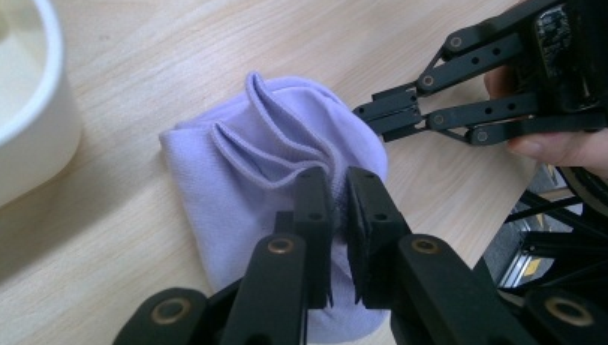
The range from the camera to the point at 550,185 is 125.1 centimeters.
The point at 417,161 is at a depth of 21.8 centimeters.
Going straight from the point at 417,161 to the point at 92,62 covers 18.9 centimeters.
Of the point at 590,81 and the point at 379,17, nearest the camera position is the point at 590,81.
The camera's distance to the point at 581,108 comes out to 14.5 centimeters.
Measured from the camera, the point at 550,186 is 125.1 centimeters away.
